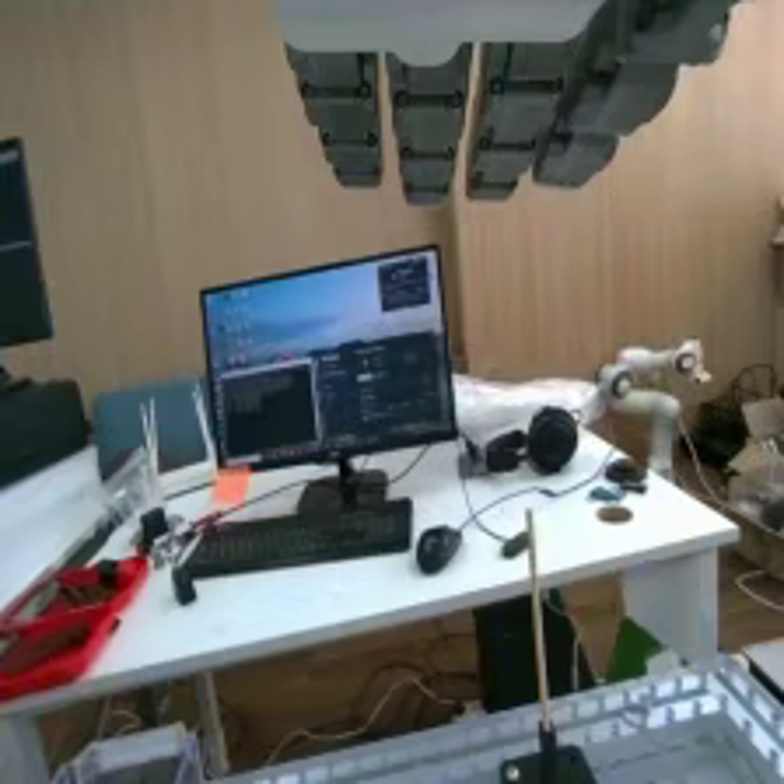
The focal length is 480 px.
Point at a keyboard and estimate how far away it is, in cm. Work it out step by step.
Pixel: (309, 537)
Endpoints: (189, 554), (411, 524)
Apparent size = √((411 - 189)² + (554 - 524)²) = 224 px
Real size ≈ 44.8 cm
Distance = focal length × real size / apparent size = 480 × 44.8 / 224 = 96.0 cm
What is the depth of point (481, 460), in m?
1.14
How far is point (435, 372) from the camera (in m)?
1.06
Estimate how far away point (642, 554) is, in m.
0.75
